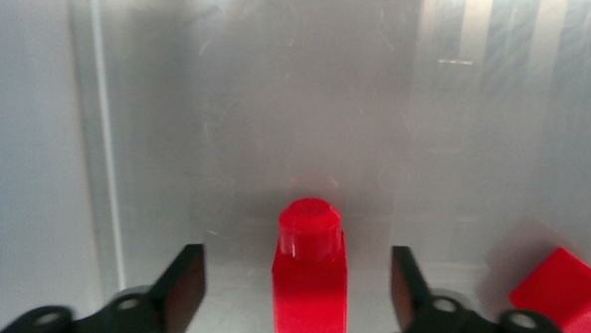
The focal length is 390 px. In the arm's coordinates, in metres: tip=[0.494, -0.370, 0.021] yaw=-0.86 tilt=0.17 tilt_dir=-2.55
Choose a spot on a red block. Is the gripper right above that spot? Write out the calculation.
Red block: at (310, 294)
Spot straight below the gripper: (297, 275)
Offset right in the image ~ 0.007 m
Offset up in the image ~ 0.003 m
Image right, in the arm's axes = (cos(yaw), sin(yaw)) = (cos(-0.86), sin(-0.86)) = (0.652, -0.758)
Image up, in the arm's axes = (-sin(yaw), cos(yaw)) = (0.758, 0.652)
Move = offset right * image right + offset up * image up = 0.007 * (0.652, -0.758) + 0.003 * (0.758, 0.652) = (0.007, -0.003) m
Goal = tip + move = (0.494, -0.370) + (0.007, -0.003) = (0.501, -0.373) m
Distance to move = sqrt(0.007**2 + (-0.003)**2) = 0.008 m
Lined up (within 0.02 m)? 0.008 < 0.02, so yes
